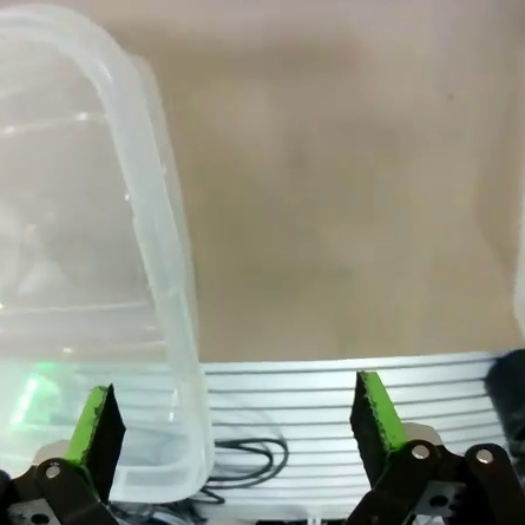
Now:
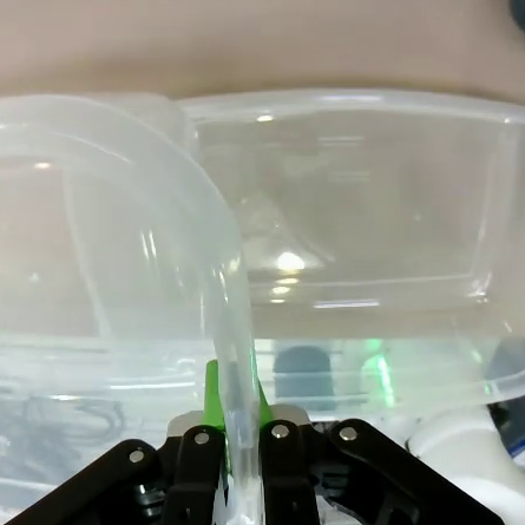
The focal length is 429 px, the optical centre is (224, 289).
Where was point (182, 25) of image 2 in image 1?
out of view
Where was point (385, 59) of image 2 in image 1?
out of view
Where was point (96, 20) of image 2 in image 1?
out of view
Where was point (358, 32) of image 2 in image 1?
out of view
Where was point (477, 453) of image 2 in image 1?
out of view
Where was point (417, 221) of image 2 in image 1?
out of view
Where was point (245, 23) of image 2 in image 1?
out of view
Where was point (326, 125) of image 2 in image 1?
out of view
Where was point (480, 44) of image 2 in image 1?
out of view
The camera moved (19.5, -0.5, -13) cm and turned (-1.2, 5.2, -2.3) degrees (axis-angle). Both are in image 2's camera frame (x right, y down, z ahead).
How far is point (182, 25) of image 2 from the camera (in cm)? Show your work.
Match in image 1: out of view, so can't triangulate
Estimated depth ≈ 23.7 cm
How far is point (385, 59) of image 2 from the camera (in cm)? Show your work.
Match in image 1: out of view, so can't triangulate
Estimated depth ≈ 24.0 cm
